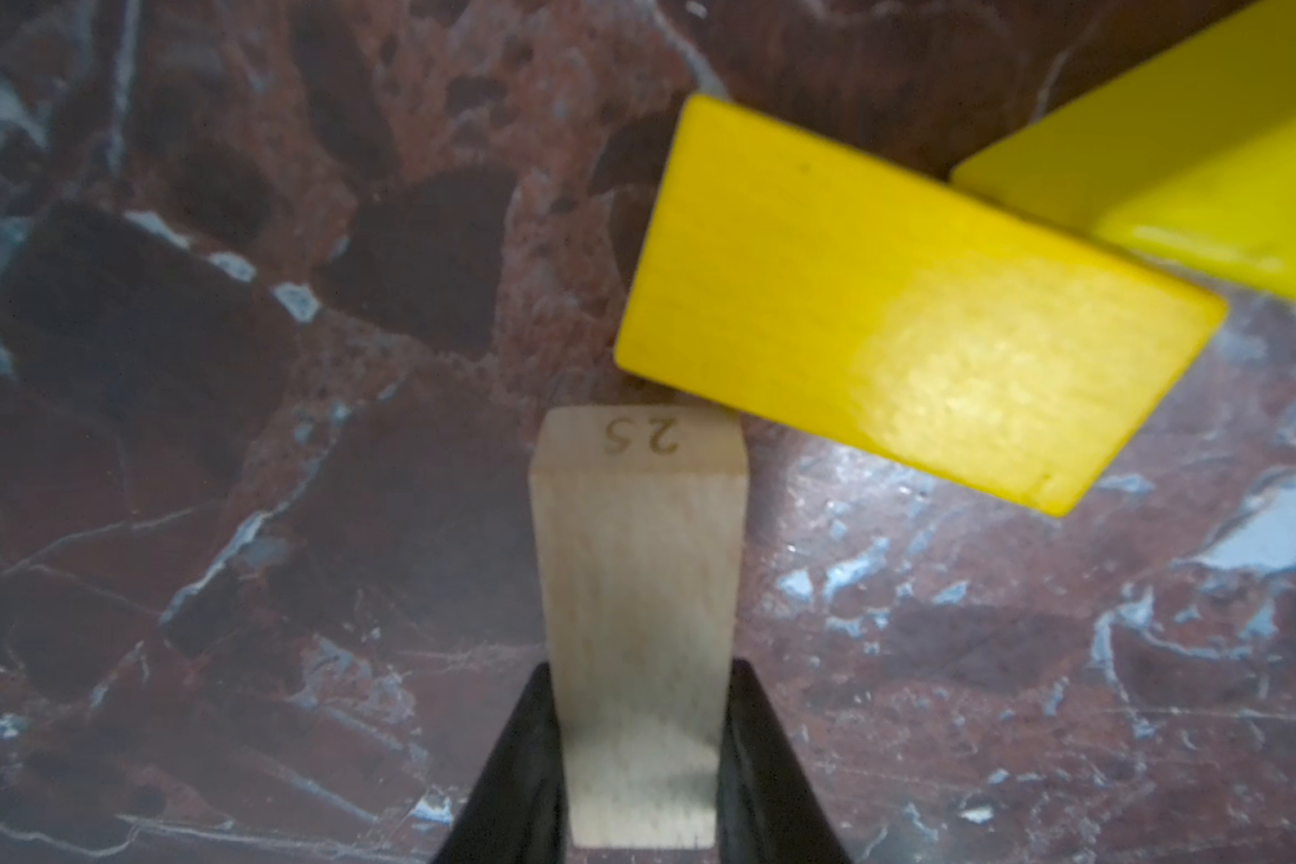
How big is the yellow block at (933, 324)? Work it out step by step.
True size ≈ 5.9 cm
Edges: (650, 227), (1156, 401)
Apparent size = √((1156 - 650)² + (401 - 227)²) = 535 px
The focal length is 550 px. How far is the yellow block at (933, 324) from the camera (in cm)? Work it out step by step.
Depth = focal length · true size / apparent size = 550 · 5.9 / 535 = 6.1 cm
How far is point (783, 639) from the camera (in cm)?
10.0
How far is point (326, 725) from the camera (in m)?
0.123
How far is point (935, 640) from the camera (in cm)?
9.7
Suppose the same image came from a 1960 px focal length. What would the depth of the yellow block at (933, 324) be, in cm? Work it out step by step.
Depth = focal length · true size / apparent size = 1960 · 5.9 / 535 = 21.6 cm
